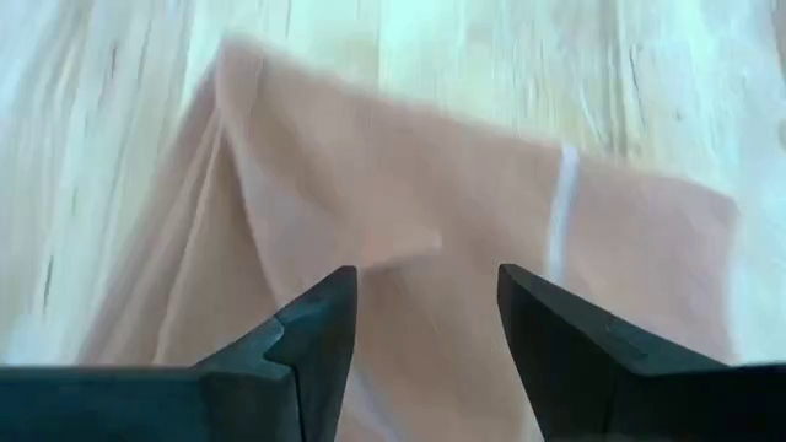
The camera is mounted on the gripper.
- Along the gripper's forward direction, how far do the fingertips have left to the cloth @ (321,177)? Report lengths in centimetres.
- About 7.4cm.
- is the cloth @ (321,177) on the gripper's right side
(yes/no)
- No.
